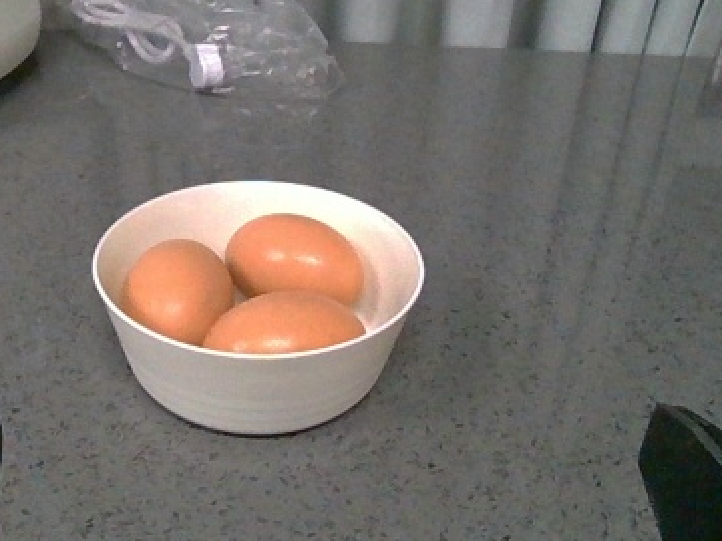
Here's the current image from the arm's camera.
From the end effector fingertips to the white bowl near x=263, y=376 it is 14 centimeters.
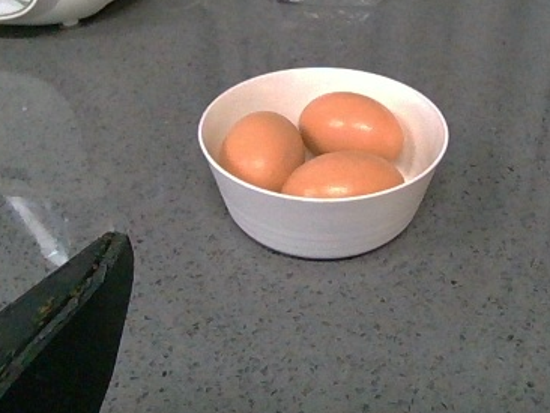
From the end effector fingertips to the white bowl near x=325, y=214 it is 14 centimeters.
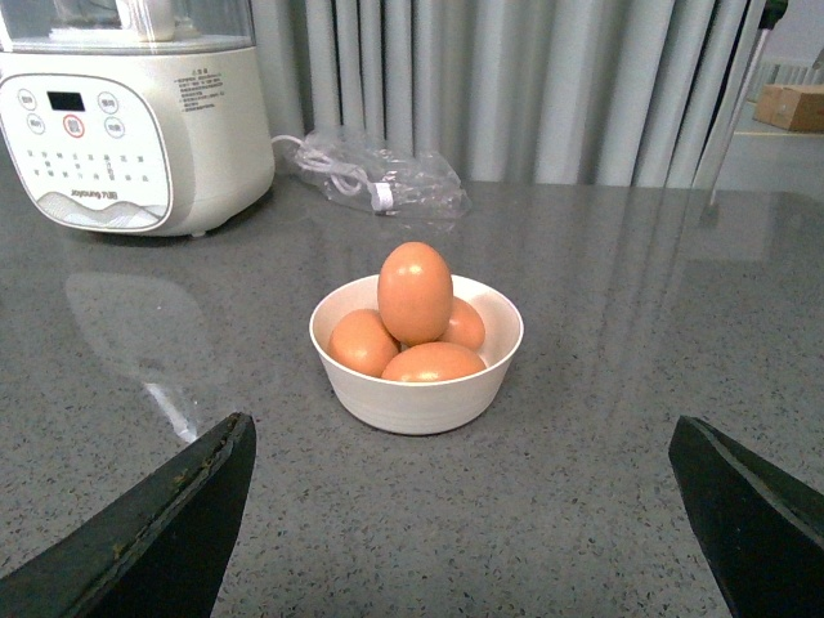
From the end effector fingertips to the egg near x=415, y=291 it is 17 centimeters.
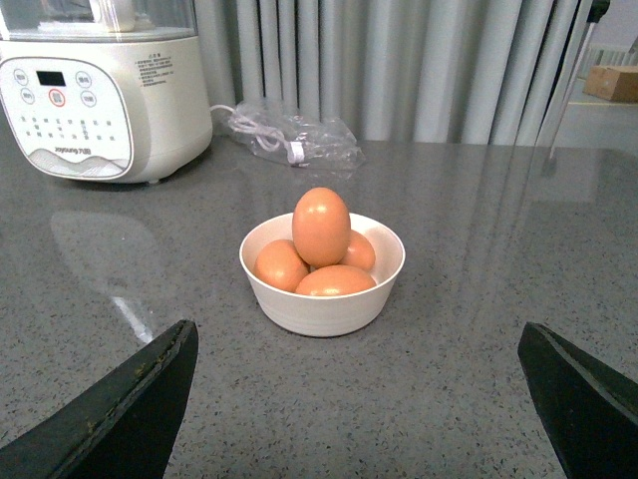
From the end effector fingertips to the top egg near x=321, y=226 it is 17 centimeters.
